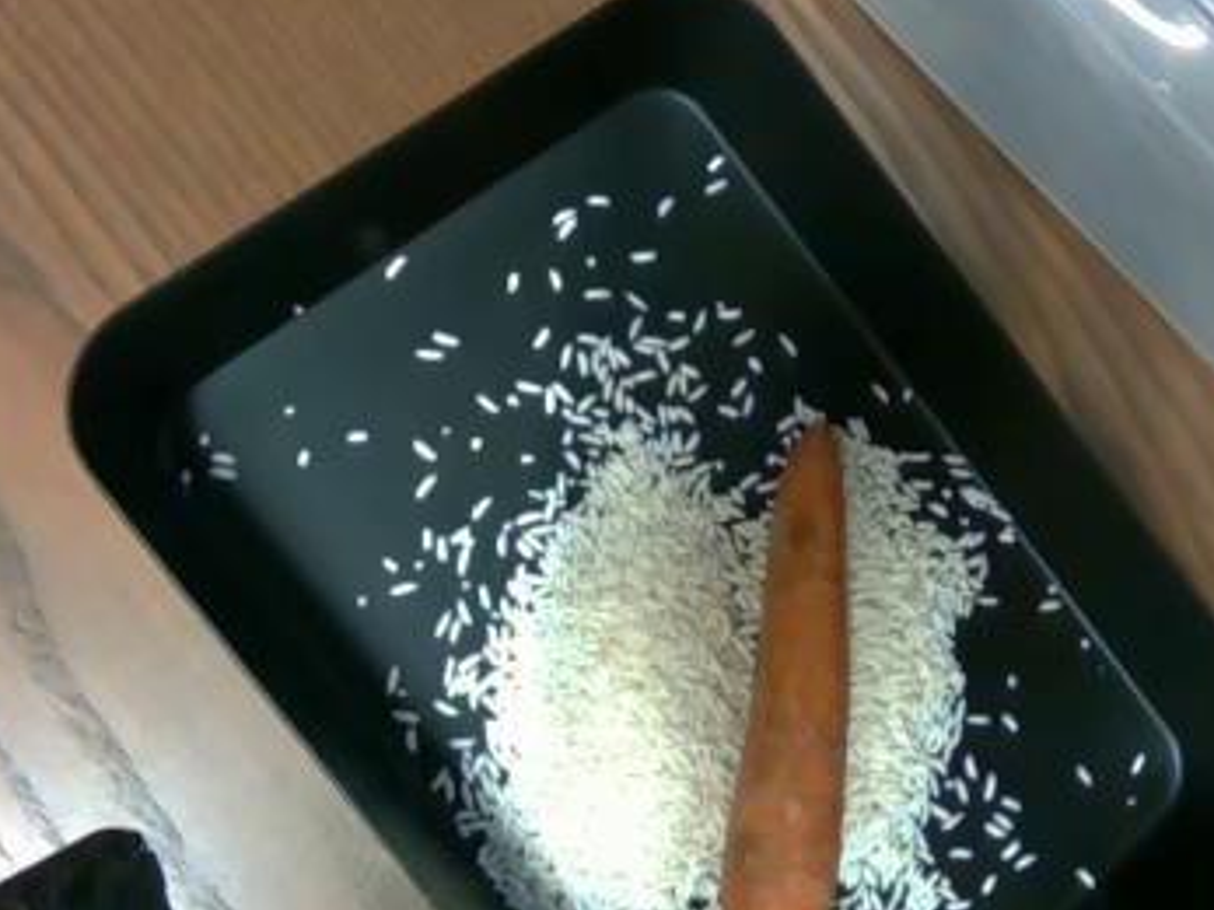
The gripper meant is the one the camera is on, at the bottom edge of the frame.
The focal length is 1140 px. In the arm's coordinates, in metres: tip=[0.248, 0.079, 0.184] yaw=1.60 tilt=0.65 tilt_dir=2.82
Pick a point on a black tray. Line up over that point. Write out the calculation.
Black tray: at (669, 85)
Where the gripper would land: (495, 730)
Gap right in the image: about 0.039 m
Gap up in the image: about 0.169 m
Image right, in the arm's axes = (cos(yaw), sin(yaw)) = (cos(1.60), sin(1.60)) = (-0.029, 1.000)
Image up, in the arm's axes = (-sin(yaw), cos(yaw)) = (-1.000, -0.029)
Move = gap right * image right + gap up * image up = 0.039 * (-0.029, 1.000) + 0.169 * (-1.000, -0.029) = (-0.170, 0.034) m
Target = tip + move = (0.248, 0.079) + (-0.170, 0.034) = (0.078, 0.113) m
Length of the move = sqrt((-0.170)^2 + 0.034^2) = 0.173 m
Already lined up (within 0.02 m)? 0.173 >= 0.02, so no
